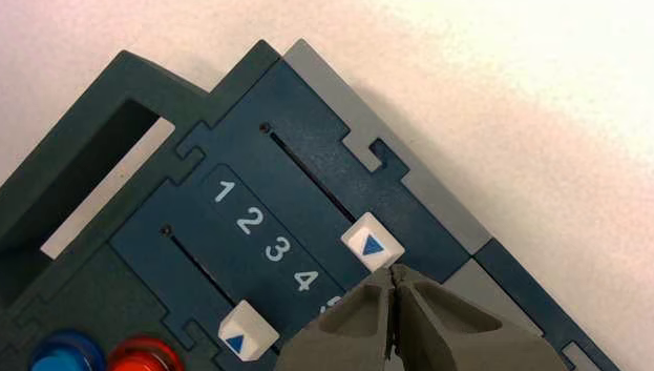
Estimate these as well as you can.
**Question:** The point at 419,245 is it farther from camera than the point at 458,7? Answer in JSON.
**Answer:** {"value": false}

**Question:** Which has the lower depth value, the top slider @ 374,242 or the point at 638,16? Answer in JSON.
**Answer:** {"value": "top slider @ 374,242"}

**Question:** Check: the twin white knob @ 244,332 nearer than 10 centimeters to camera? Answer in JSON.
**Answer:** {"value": false}

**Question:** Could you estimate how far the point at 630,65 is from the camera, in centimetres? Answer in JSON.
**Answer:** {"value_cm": 22.1}

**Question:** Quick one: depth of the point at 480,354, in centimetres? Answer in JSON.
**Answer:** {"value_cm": 7.6}

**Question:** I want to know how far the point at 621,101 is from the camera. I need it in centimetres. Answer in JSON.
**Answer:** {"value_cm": 22.2}

